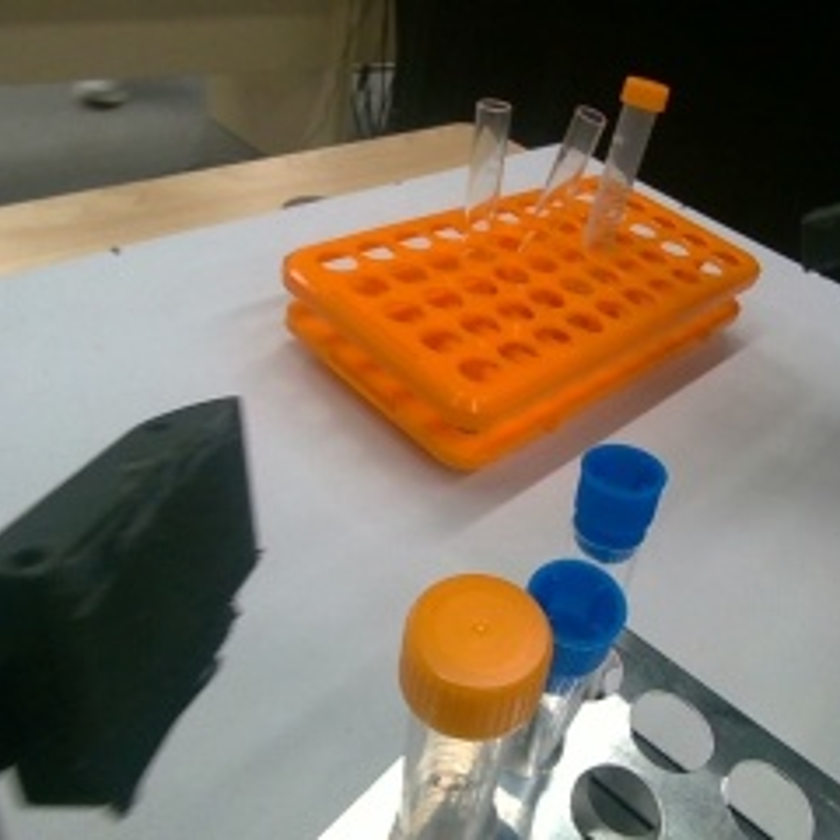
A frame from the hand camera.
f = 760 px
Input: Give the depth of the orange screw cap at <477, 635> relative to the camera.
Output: It's roughly 4.0 inches from the lens.
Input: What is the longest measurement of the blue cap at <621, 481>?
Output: Estimated 0.9 inches.
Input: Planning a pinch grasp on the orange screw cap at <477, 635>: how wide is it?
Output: The orange screw cap at <477, 635>: about 0.7 inches.
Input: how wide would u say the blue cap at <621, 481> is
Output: About 0.5 inches across.
